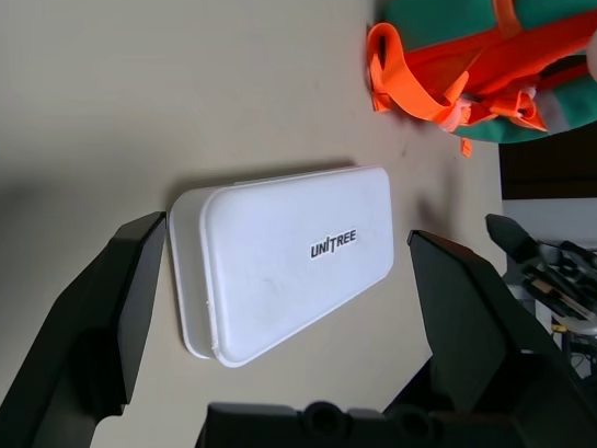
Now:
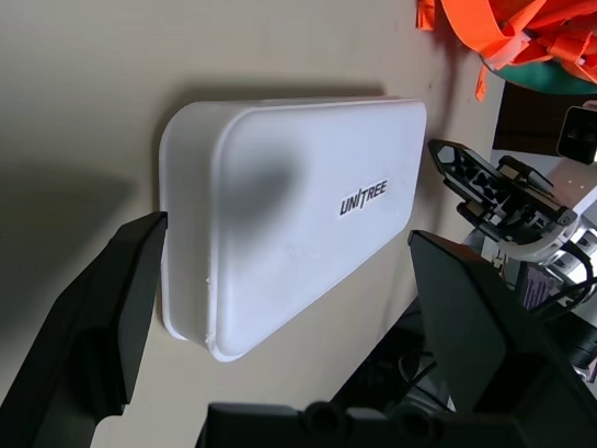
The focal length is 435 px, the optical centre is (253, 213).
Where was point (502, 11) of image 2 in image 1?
[437, 89]
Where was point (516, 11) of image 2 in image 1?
[447, 87]
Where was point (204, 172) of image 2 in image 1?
[196, 230]
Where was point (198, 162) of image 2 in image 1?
[193, 225]
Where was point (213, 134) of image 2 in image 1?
[199, 206]
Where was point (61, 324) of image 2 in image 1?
on the gripper
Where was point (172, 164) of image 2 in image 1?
[178, 229]
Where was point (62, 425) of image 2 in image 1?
on the gripper
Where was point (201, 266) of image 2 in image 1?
[203, 294]
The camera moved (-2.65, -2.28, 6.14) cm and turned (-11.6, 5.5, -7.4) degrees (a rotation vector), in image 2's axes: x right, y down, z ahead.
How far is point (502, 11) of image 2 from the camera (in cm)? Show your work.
In image 1: (437, 89)
Lens distortion: small
Without the rotation = (437, 89) rotated by (11.6, -5.5, 7.4) degrees = (422, 18)
Shift in x = 422 − 502 = -80 px
Pixels from centre = 422 − 253 = 169 px
Depth = (focal length × move right − pixels from centre × move ahead) ÷ shift = (435 × (-2.65) − 169 × 6.14) ÷ (-80) = (-1152.75 − 1037.66) ÷ (-80) = -2190.41 ÷ (-80) = 27.4 cm
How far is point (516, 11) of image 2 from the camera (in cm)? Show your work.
In image 1: (447, 87)
Lens distortion: small
Without the rotation = (447, 87) rotated by (11.6, -5.5, 7.4) degrees = (432, 17)
Shift in x = 432 − 516 = -84 px
Pixels from centre = 432 − 253 = 179 px
Depth = (focal length × move right − pixels from centre × move ahead) ÷ shift = (435 × (-2.65) − 179 × 6.14) ÷ (-84) = (-1152.75 − 1099.06) ÷ (-84) = -2251.81 ÷ (-84) = 26.8 cm
